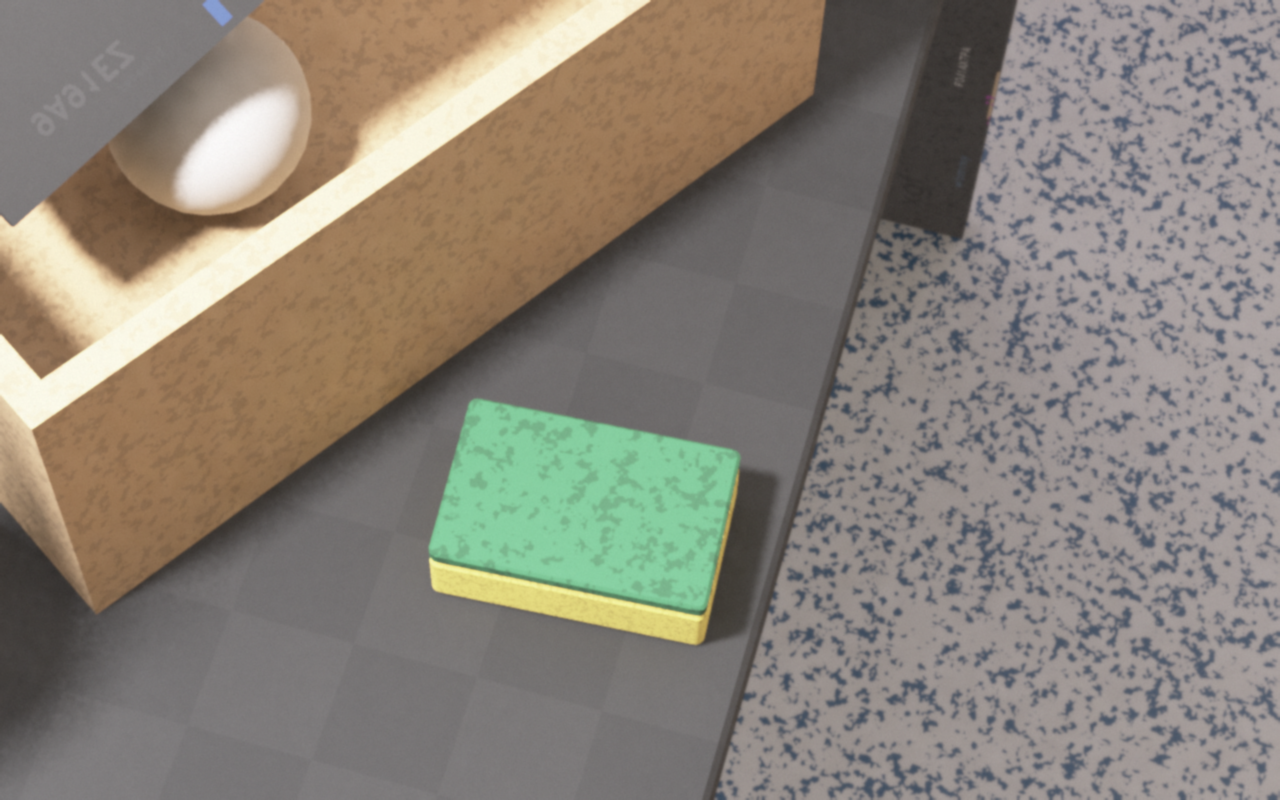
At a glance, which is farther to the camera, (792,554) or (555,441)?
(792,554)

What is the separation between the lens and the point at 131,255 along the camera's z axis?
93.0cm

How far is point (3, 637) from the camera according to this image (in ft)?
2.84

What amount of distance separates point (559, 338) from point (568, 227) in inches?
1.47

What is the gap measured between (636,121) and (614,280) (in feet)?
0.21

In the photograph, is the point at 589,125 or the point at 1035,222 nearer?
the point at 589,125

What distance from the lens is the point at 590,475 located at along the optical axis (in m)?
0.87

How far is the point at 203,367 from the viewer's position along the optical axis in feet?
2.65

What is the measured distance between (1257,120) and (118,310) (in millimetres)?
1313

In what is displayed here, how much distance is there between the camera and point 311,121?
0.96 m

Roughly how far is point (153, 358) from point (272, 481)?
0.11 meters

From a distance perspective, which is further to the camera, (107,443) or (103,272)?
(103,272)

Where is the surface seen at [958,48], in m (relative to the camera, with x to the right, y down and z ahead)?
(0.205, -0.226, 1.823)

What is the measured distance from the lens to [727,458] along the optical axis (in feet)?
2.86

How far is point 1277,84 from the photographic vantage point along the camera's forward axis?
208.1 centimetres

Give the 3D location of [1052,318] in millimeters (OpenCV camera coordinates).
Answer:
(288, -57, 1980)

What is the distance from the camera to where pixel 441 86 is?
0.96 meters
